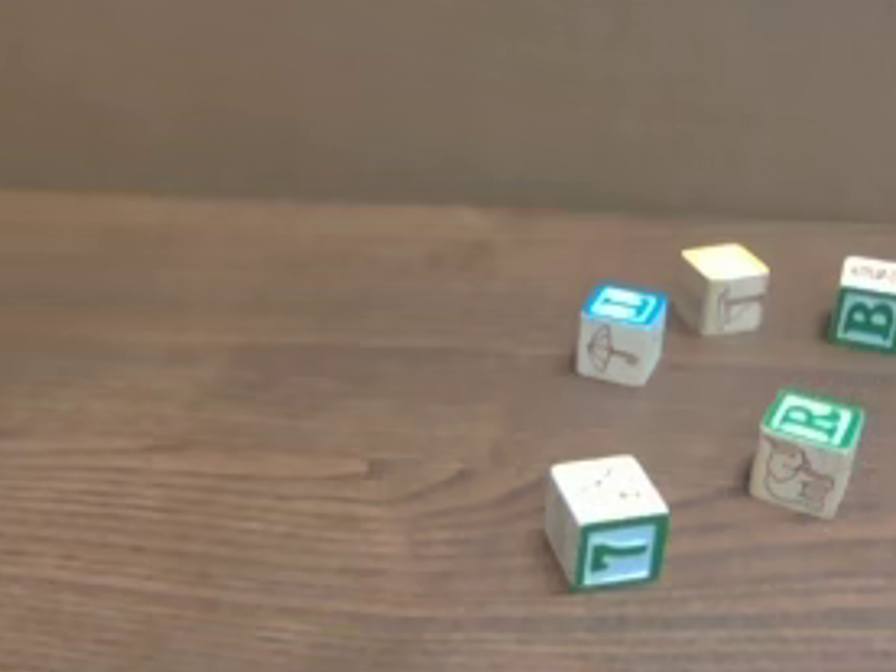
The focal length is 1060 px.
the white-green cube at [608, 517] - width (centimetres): 3.9
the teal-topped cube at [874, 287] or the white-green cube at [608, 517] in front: white-green cube
